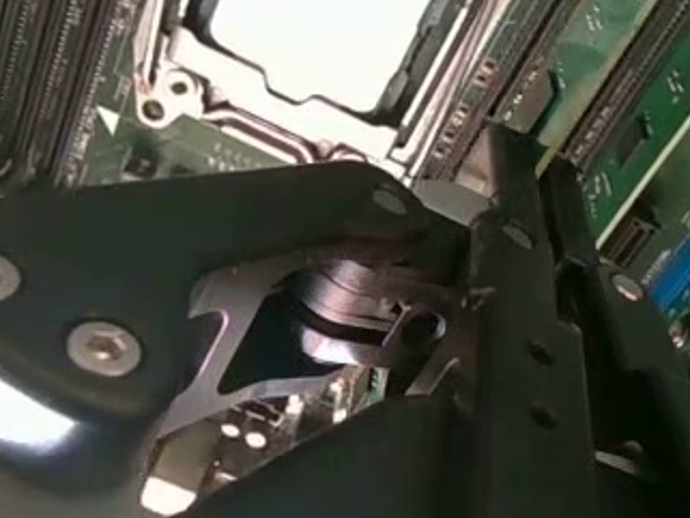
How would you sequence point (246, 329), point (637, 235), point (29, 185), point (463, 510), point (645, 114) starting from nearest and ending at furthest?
point (463, 510), point (246, 329), point (645, 114), point (637, 235), point (29, 185)

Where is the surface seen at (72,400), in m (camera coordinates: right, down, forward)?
(-0.022, 0.011, 0.073)

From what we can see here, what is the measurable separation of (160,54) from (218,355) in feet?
0.429

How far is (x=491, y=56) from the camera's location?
20.1 cm

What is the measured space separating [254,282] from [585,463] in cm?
4.3

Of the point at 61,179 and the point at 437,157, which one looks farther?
the point at 61,179

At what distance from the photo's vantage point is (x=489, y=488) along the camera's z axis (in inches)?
2.87

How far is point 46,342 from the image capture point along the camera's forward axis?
7.6cm

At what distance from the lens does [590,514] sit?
0.074 metres

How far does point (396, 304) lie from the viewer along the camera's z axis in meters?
0.119

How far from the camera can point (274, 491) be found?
7.6 centimetres

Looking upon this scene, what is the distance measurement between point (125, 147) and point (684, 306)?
5.98 inches

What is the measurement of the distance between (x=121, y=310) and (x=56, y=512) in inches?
0.72

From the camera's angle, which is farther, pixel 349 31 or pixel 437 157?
pixel 437 157

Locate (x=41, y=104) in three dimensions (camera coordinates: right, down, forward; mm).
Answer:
(-77, -40, 229)

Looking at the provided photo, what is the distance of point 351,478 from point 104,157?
0.575ft

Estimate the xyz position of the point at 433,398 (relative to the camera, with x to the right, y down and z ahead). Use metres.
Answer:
(0.010, 0.015, 0.092)

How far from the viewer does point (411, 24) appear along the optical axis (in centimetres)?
19.4

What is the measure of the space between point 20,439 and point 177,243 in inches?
1.05

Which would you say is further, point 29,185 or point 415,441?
point 29,185

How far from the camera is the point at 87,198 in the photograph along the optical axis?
9.4 cm

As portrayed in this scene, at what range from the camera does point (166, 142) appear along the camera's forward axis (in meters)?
0.229

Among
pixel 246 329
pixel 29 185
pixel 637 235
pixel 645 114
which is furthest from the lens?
pixel 29 185
